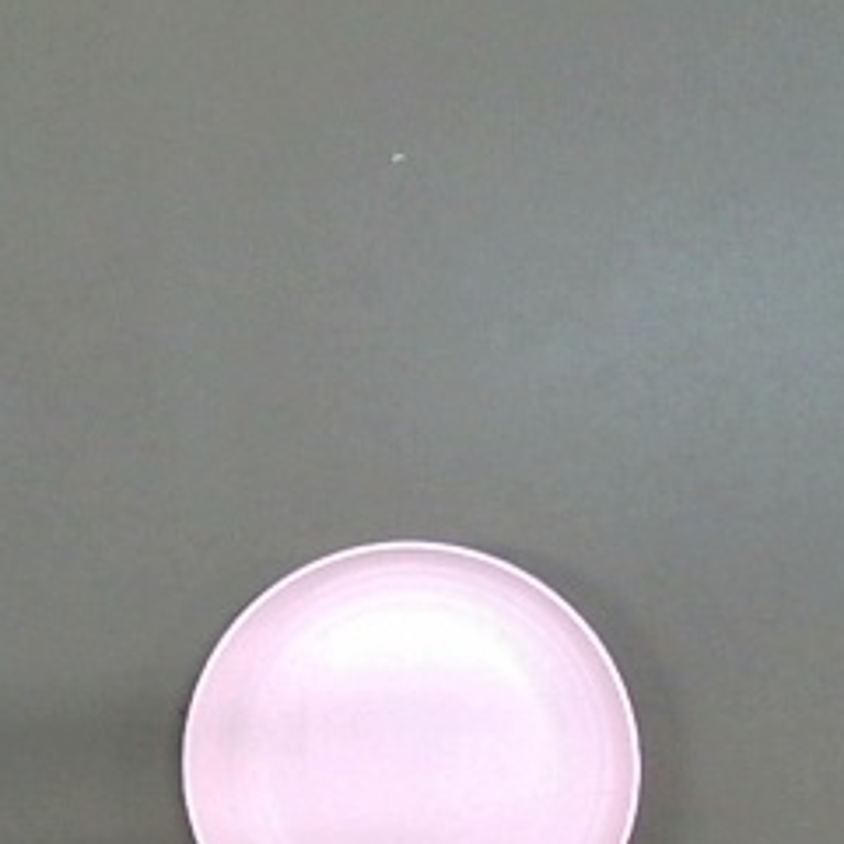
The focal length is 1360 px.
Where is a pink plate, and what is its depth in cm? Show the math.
Pixel: (414, 768)
Endpoints: (183, 766), (639, 766)
Apparent span = 639 - 183 = 456 px
Physical span ~ 19.5 cm
Distance = focal length * physical span / apparent span = 1360 * 19.5 / 456 = 58.2 cm
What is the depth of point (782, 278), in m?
0.58
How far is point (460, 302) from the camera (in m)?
0.58
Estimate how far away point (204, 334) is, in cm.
58.9
